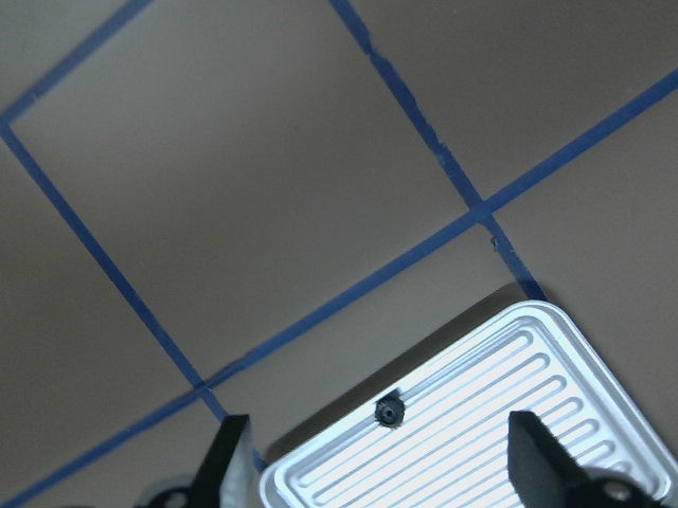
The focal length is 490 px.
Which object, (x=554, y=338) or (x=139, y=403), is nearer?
(x=554, y=338)

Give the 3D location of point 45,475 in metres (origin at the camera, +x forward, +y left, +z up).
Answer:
(0.405, 0.245, -0.184)

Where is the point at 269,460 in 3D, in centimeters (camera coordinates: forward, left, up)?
(37.7, 5.5, -15.9)

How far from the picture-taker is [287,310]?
13.85 inches

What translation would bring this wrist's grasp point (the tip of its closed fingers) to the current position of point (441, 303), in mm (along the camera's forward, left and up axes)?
(178, -57, 24)

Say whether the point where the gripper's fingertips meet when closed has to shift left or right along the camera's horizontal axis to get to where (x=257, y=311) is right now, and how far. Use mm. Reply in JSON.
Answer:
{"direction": "left", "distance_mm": 72}

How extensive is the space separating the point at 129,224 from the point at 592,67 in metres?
0.322

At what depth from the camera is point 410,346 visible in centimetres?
34.6

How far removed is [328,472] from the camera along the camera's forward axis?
14.57 inches

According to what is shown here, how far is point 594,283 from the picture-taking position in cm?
32.3

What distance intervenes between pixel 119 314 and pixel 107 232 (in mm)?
62

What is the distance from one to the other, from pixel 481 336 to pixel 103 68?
0.314m

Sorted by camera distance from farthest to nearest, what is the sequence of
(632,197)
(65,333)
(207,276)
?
(65,333) → (207,276) → (632,197)

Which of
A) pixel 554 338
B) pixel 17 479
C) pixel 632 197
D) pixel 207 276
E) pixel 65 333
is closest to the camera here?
pixel 632 197

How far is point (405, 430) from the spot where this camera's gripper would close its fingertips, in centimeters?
21.2

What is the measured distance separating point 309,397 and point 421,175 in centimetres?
17.9

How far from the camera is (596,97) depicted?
30.1 centimetres

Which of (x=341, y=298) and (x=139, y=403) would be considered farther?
(x=139, y=403)

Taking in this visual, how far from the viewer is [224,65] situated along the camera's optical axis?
323 mm

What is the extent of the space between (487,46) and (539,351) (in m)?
0.202

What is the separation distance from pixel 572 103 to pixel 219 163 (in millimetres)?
230

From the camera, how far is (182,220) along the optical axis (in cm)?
34.7

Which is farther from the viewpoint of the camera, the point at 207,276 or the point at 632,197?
the point at 207,276

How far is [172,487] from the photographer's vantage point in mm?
390

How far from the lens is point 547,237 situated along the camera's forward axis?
0.321 meters

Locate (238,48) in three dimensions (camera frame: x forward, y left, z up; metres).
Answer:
(0.319, 0.066, 0.134)

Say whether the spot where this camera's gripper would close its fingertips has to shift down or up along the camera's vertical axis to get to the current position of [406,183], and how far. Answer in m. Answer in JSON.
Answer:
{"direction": "up", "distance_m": 0.104}
